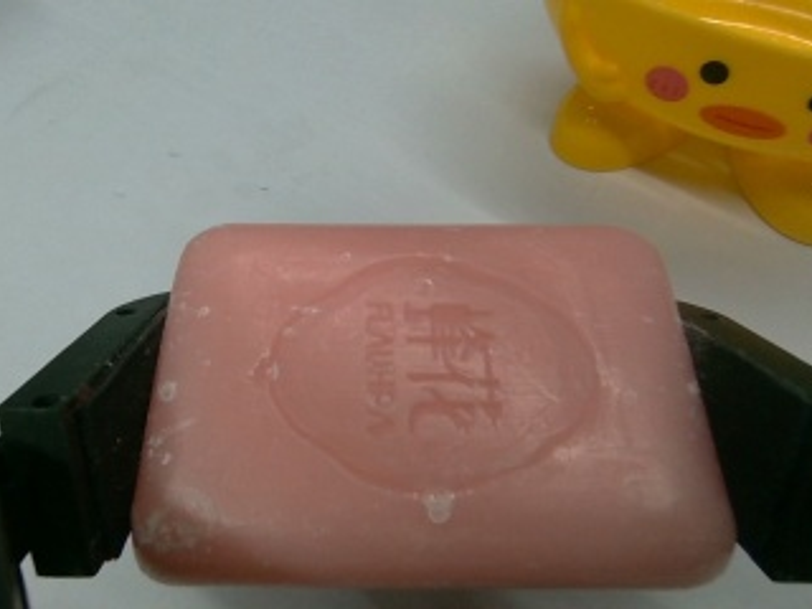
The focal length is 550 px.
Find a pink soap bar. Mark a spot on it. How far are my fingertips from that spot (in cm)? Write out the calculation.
Where the fingertips would meet: pixel (405, 336), depth ≈ 11.2 cm
Pink soap bar: pixel (427, 425), depth ≈ 6.8 cm
Ahead = object depth − fingertip depth = 6.8 − 11.2 = -4.4 cm
Right of the fingertips ≈ -0.1 cm
Down from the fingertips ≈ 0.8 cm
Straight-line distance = √(ahead² + right² + down²) = √((-4.4)² + (-0.1)² + 0.8²) = 4.5 cm
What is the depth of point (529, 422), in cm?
6.8
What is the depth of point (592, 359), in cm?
7.3
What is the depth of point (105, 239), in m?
0.170
